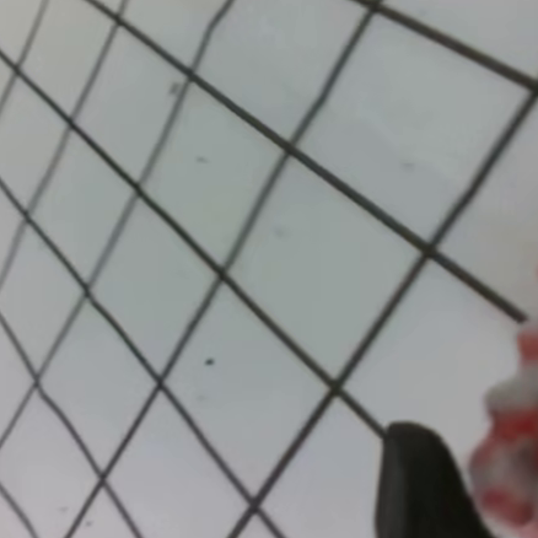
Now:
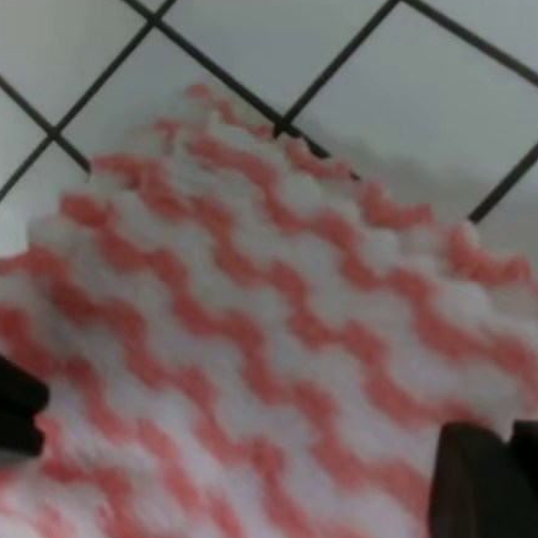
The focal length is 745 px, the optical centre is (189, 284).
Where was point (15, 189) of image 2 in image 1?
[492, 172]
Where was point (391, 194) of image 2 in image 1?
out of view
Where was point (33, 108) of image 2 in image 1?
[498, 68]
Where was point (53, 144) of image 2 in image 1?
[537, 105]
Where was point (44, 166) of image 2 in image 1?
[530, 135]
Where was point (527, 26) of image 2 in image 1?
out of view
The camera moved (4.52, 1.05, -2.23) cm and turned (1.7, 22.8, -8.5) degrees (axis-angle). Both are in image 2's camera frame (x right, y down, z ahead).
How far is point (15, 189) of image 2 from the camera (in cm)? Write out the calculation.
Same point in image 1: (492, 172)
Lens distortion: small
Corrected for the turn = (492, 172) rotated by (-1.7, -22.8, 8.5) degrees = (191, 224)
Shift in x = 191 - 15 = 176 px
Pixels from centre = 191 - 189 = 2 px
Depth = (focal length * move right - pixels from centre * move ahead) / shift = (745 * 4.52 - 2 * (-2.23)) / 176 = (3367.4 - (-4.46)) / 176 = 3371.86 / 176 = 19.2 cm
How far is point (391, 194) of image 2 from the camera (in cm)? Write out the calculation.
Same point in image 1: out of view, so can't triangulate
Depth by eye ≈ 16.1 cm
